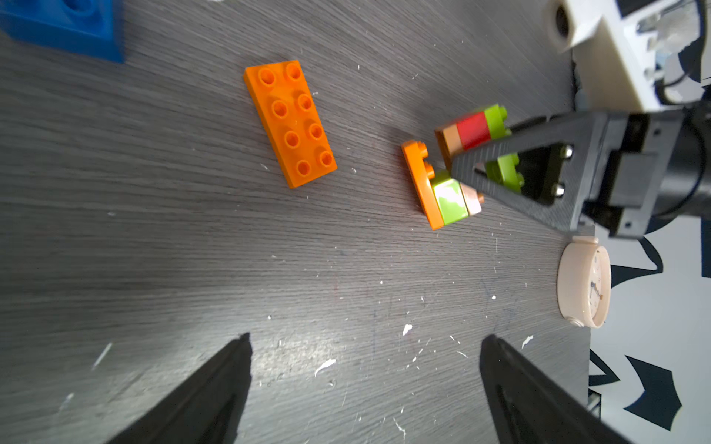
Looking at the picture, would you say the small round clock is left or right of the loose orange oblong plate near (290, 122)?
right
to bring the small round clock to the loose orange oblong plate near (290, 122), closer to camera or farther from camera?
closer
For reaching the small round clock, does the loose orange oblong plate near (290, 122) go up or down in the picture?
down
